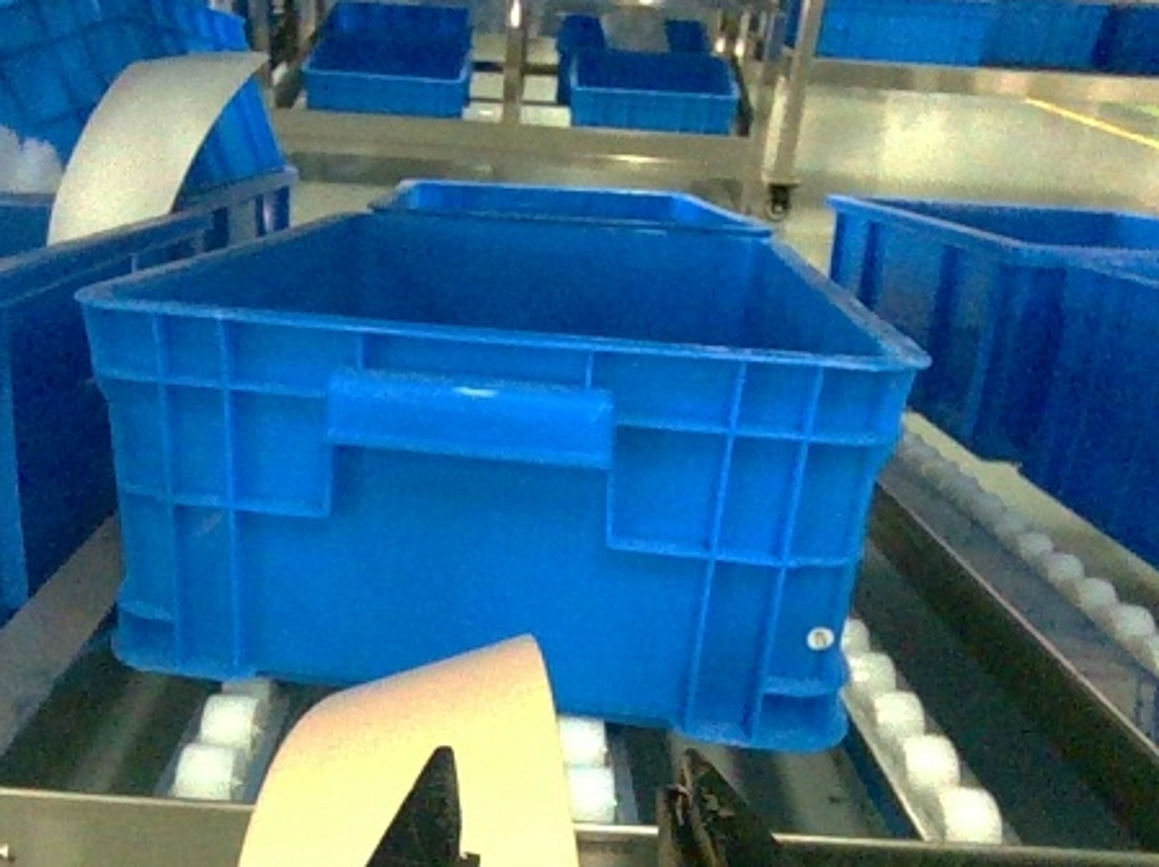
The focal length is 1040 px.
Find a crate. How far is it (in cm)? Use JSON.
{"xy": [491, 458], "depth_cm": 38.6}
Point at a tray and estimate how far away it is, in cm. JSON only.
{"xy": [491, 553], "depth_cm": 40.4}
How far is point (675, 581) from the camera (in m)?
0.399
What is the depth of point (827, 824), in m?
0.434
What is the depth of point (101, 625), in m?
0.448
